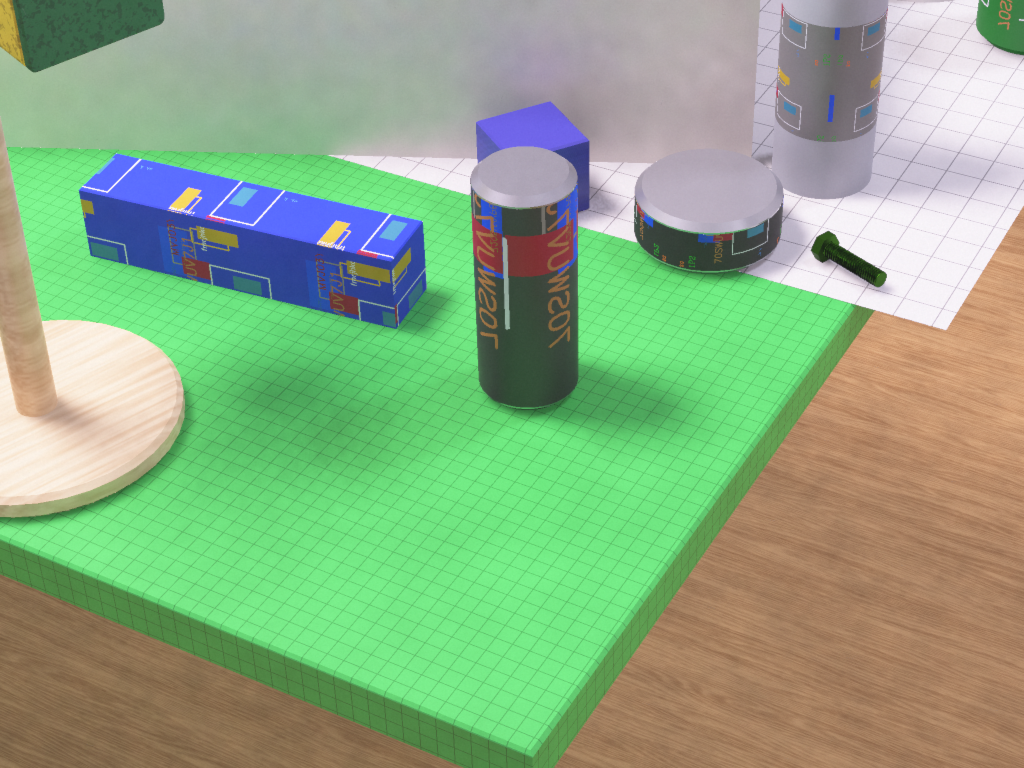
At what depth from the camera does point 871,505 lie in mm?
2416

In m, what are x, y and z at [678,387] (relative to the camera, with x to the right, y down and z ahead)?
(0.088, 0.002, 1.120)

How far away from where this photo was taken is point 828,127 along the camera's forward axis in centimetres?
122.4

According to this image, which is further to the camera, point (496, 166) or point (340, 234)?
point (340, 234)

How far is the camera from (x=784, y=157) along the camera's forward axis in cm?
125.2

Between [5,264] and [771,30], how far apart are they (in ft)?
1.955

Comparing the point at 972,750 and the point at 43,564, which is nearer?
the point at 43,564

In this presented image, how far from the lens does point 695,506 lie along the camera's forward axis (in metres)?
1.046

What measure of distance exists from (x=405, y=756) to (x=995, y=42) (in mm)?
1055

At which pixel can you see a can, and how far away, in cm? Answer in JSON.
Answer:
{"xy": [526, 276], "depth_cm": 104.9}

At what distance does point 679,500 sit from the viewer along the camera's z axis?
105.0cm

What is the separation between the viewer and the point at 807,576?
91.65 inches

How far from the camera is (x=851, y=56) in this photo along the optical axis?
47.06 inches

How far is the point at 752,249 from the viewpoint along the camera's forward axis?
1190mm

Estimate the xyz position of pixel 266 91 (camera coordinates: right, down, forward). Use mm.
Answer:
(-149, -177, 1281)

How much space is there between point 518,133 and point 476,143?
69mm

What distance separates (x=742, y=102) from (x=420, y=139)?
19.7 cm
